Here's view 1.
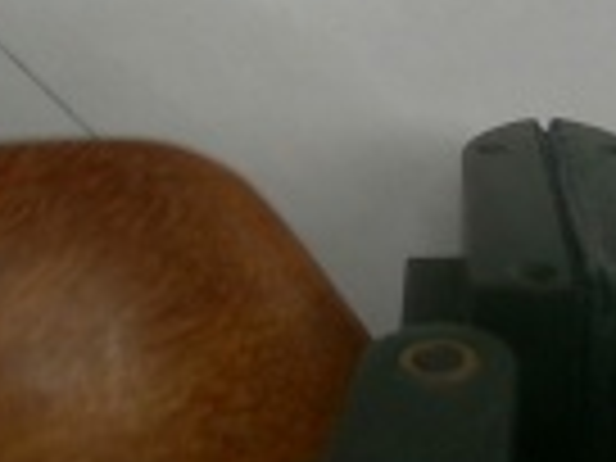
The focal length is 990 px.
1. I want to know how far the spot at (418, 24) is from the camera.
0.123m
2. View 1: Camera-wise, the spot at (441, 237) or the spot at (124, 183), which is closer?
the spot at (124, 183)
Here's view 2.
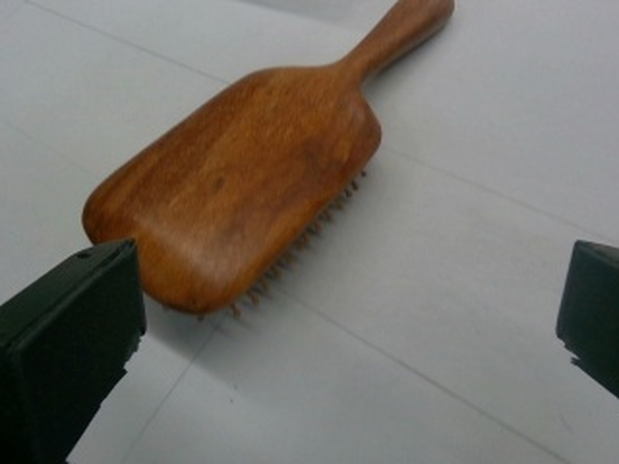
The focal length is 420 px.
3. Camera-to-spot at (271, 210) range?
0.162m
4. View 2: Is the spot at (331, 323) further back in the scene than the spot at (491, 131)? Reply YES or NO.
NO
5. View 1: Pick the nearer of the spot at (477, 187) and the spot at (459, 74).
the spot at (477, 187)
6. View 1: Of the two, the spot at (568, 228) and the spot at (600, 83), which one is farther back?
the spot at (600, 83)
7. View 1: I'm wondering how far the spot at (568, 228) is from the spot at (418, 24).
0.050m
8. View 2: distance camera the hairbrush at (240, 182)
0.167m
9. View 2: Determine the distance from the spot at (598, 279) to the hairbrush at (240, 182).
0.123m
